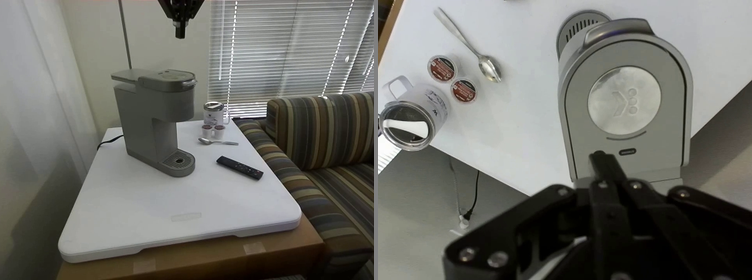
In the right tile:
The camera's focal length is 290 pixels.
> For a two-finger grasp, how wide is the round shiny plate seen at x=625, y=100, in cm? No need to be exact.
6
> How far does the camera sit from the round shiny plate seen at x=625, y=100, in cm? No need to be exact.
24
